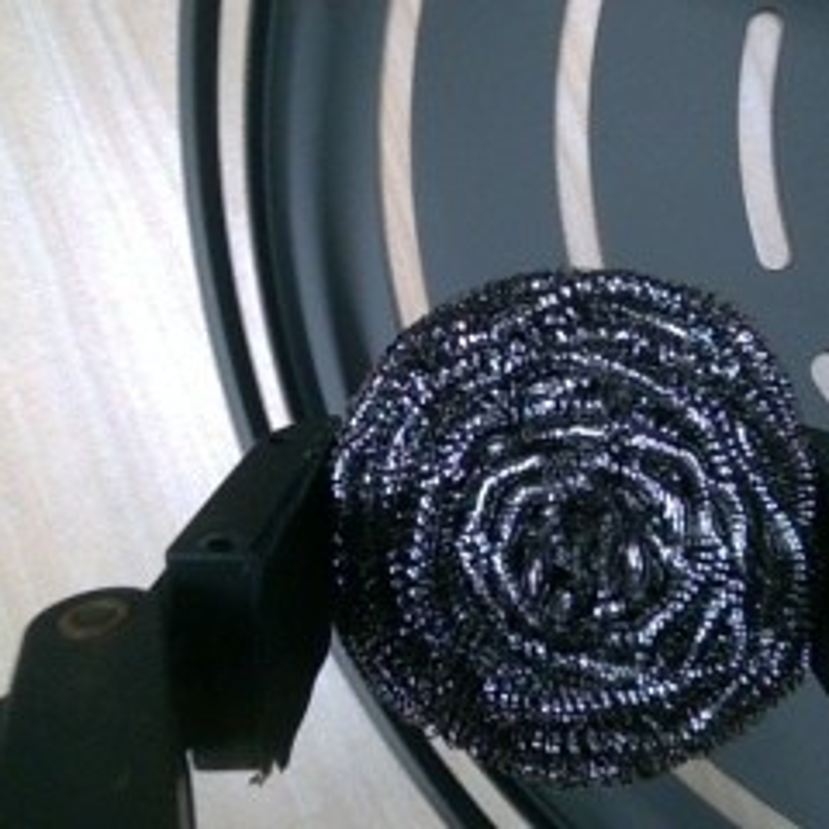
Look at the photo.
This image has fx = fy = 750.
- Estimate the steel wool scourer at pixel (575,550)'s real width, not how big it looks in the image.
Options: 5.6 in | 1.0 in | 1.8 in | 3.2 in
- 1.8 in
